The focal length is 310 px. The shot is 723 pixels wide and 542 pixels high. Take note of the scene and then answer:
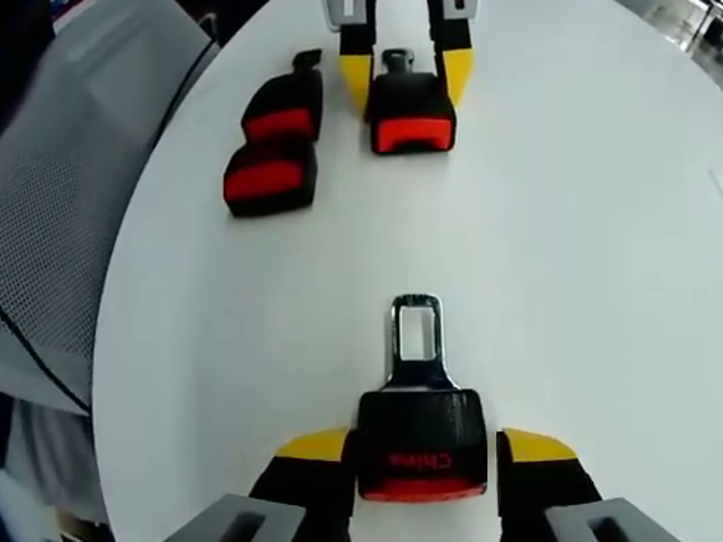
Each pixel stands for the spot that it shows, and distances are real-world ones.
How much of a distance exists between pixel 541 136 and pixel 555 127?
0.03 meters

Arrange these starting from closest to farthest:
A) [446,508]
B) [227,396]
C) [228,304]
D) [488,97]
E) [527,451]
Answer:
1. [527,451]
2. [446,508]
3. [227,396]
4. [228,304]
5. [488,97]

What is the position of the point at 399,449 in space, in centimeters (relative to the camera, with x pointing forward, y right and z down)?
(9.8, 1.2, 6.4)

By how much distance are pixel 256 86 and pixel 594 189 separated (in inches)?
11.99

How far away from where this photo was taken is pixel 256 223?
0.592 feet

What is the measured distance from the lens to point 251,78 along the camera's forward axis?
0.863 ft

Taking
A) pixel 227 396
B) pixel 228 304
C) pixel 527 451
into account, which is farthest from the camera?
pixel 228 304

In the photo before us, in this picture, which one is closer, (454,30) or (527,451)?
(527,451)

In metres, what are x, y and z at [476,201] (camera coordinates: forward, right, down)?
(0.172, 0.066, -0.042)

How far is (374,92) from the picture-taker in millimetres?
184

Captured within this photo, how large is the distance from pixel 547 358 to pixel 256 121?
217 mm

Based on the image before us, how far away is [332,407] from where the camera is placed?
5.27 inches

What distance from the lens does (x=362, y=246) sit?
0.17 m

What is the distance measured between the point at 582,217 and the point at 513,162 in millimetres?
59

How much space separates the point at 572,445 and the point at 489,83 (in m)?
0.28

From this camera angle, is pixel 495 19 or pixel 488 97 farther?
pixel 495 19

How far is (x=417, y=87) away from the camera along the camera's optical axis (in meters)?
0.18

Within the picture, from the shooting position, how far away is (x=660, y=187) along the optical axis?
0.544ft

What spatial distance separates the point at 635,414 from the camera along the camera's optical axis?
0.353ft

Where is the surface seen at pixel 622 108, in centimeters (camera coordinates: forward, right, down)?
(21.2, 26.8, -18.3)

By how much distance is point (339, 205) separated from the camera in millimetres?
179

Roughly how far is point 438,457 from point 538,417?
6.2cm

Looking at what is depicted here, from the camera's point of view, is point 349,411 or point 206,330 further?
point 206,330
